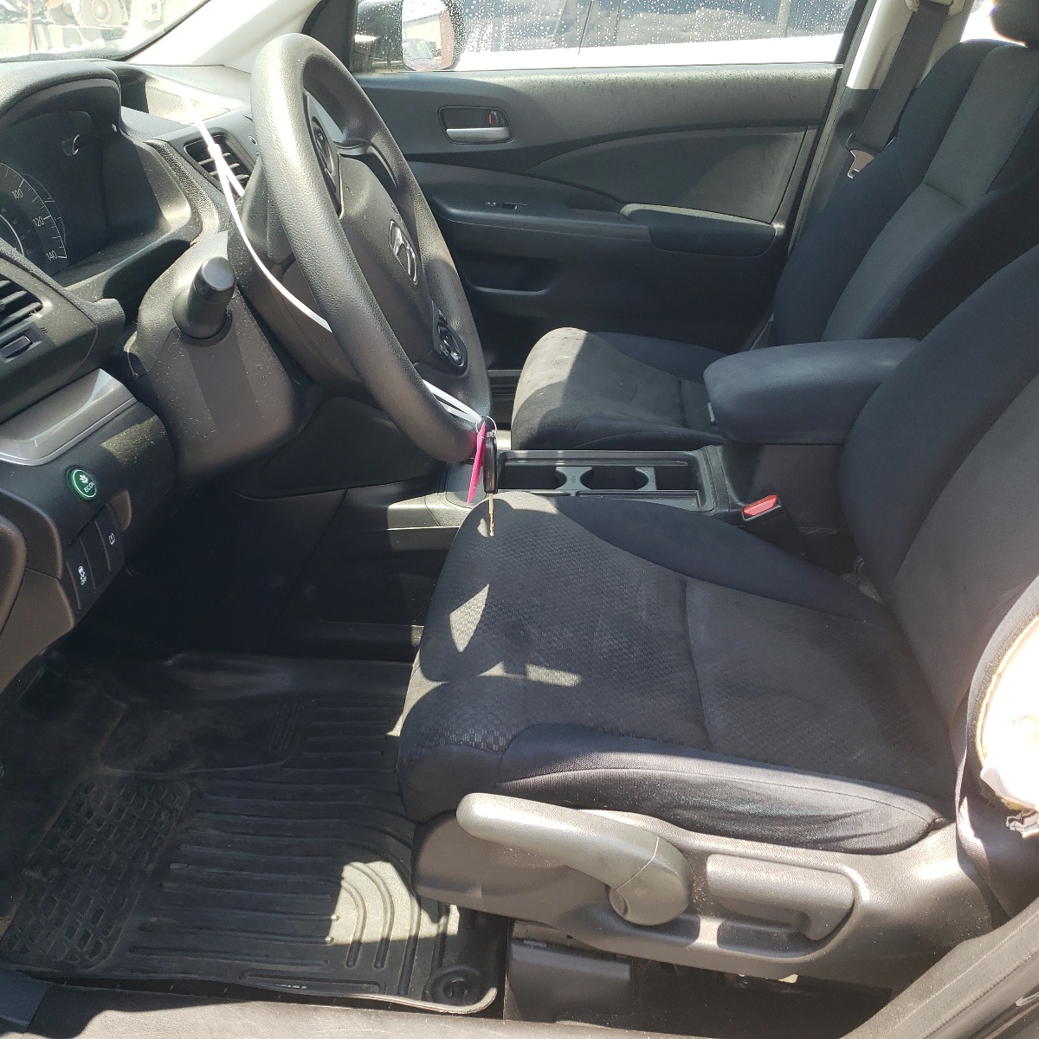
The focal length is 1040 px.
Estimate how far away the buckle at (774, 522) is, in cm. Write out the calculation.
Edge pixels: (763, 496), (801, 556)
True size: about 8.1 cm
Size in pixels = sqrt((801 - 763)^2 + (556 - 496)^2) = 71 px
Depth = focal length * true size / size in pixels = 1040 * 8.1 / 71 = 118.6 cm
